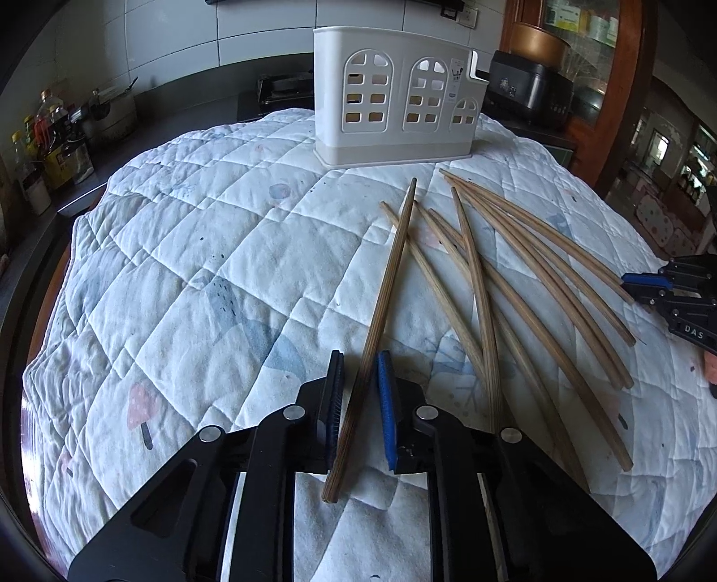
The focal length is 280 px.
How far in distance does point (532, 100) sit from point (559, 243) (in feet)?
2.67

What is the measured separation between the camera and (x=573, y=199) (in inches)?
10.84

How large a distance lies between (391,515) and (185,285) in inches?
6.77

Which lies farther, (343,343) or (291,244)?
(291,244)

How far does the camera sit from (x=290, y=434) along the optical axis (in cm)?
6.5

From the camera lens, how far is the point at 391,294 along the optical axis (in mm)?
156

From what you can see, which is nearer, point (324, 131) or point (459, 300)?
point (459, 300)

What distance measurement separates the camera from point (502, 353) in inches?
5.28

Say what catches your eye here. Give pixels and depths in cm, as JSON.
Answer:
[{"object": "white utensil holder", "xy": [395, 93], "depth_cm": 20.7}, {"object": "quilted white cloth", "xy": [188, 250], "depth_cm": 17.4}]

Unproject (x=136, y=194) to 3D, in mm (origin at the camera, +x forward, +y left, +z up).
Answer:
(232, 267, 114)

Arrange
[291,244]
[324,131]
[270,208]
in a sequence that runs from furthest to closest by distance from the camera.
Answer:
1. [324,131]
2. [270,208]
3. [291,244]

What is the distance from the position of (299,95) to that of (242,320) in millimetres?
647

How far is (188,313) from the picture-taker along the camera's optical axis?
0.461ft

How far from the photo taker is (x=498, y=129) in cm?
42.5

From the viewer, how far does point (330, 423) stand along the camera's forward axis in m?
0.07

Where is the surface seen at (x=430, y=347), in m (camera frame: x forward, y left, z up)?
(0.137, -0.035, -0.030)

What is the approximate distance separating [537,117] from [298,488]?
3.505 ft

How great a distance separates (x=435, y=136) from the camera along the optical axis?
0.26m
